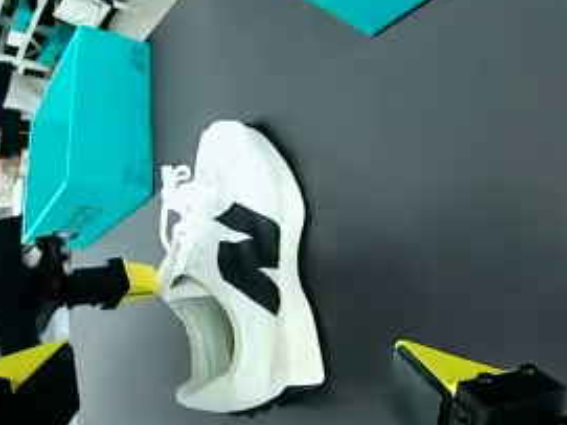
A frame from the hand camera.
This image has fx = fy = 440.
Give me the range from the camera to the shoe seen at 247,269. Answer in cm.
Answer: The shoe seen at 247,269 lies at roughly 37.0 centimetres from the camera.
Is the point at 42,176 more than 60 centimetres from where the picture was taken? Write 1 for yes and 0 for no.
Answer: 1
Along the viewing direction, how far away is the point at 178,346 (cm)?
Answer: The distance from the camera to the point at 178,346 is 56.0 centimetres.
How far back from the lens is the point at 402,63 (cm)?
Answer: Measured from the camera, the point at 402,63 is 34.4 centimetres away.
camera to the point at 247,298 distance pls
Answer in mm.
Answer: From where the picture was taken, the point at 247,298 is about 355 millimetres away.
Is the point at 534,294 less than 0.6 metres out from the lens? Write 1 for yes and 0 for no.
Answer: 1
